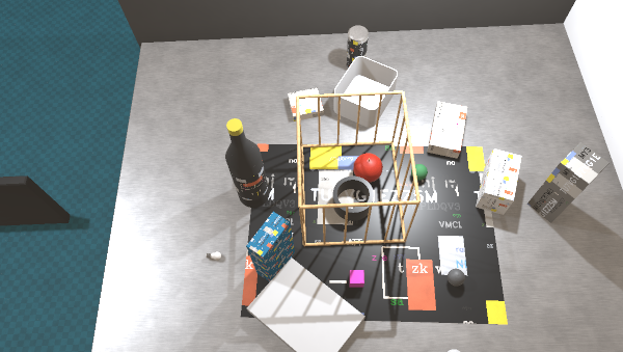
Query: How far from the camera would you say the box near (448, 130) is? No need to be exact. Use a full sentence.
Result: The picture puts the box near (448, 130) at a depth of 1.3 m.
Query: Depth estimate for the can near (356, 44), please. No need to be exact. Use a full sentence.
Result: From where the picture was taken, the can near (356, 44) is about 1.3 m away.
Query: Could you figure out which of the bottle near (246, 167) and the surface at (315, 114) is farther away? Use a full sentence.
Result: Out of the bottle near (246, 167) and the surface at (315, 114), the one further from the camera is the surface at (315, 114).
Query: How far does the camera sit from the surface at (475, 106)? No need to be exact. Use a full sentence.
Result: The distance between the camera and the surface at (475, 106) comes out to 1.4 m.
